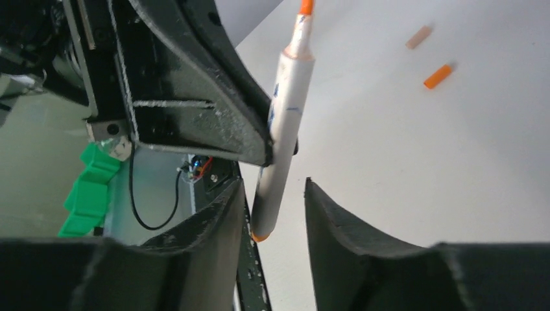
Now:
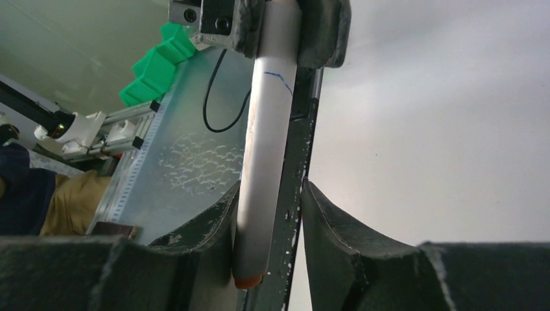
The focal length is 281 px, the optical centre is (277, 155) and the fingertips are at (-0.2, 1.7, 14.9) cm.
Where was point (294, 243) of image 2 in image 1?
[264, 298]
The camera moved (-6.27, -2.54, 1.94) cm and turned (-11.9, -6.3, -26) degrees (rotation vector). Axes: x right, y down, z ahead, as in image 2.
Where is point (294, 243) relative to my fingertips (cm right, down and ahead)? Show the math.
In image 1: (264, 298)
Lens distortion: small
Corrected for the turn = (264, 298) rotated by (11.9, 6.3, 26) degrees = (250, 220)
Disparity in x = 250 − 294 = -44 px
Pixels from centre = 250 − 277 = -27 px
Depth = (focal length × move right − pixels from centre × move ahead) ÷ disparity = (281 × (-6.27) − (-27) × 1.94) ÷ (-44) = (-1761.87 − (-52.38)) ÷ (-44) = -1709.49 ÷ (-44) = 38.9 cm
Right of the camera = (x − centre x) × depth ÷ focal length = (294 − 277) × 38.9 ÷ 281 = 2.4 cm
Down from the camera = (y − centre y) × depth ÷ focal length = (243 − 155) × 38.9 ÷ 281 = 12.2 cm
From the fingertips = (right, down, depth) − fingertips = (2.4, 12.2, 38.9) − (-0.2, 1.7, 14.9) = (2.6, 10.5, 24.0) cm
Would closing now pinch that exact spot? no
